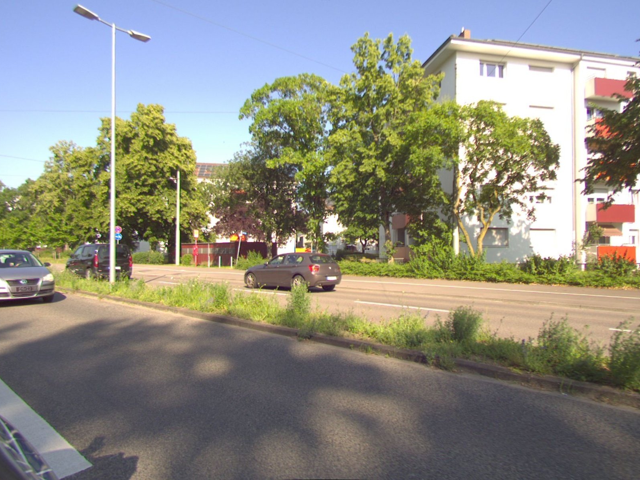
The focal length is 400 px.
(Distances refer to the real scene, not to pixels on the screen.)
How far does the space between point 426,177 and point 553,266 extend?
20.2ft

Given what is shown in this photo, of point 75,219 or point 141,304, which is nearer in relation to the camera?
point 141,304

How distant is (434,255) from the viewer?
70.0ft

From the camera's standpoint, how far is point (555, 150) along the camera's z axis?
1834 centimetres

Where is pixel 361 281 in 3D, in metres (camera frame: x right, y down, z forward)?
(1.45, 1.38, 13.79)

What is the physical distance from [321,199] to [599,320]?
17.7 m

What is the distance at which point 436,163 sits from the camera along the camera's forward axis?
17.2m

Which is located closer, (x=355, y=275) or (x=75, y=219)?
(x=355, y=275)

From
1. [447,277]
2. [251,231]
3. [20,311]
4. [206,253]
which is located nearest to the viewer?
[20,311]

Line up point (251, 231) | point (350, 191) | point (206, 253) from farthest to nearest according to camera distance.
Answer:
1. point (251, 231)
2. point (206, 253)
3. point (350, 191)

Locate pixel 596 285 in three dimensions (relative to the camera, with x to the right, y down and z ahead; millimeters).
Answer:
(10085, 1624, 14349)

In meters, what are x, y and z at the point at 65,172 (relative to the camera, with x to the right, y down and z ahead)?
(-37.12, -9.59, 59.09)

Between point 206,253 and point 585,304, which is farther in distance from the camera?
point 206,253

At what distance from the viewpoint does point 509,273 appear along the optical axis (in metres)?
16.4

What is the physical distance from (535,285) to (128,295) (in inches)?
573

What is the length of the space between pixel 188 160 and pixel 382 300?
37.5 m

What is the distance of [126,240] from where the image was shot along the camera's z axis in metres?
46.3

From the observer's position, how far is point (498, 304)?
1119 cm

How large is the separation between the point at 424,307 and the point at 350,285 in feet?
10.8

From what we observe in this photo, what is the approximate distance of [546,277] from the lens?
51.1 feet

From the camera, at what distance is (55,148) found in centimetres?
6121

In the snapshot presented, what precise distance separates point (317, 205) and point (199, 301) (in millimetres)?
16715

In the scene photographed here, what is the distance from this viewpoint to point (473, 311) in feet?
32.1
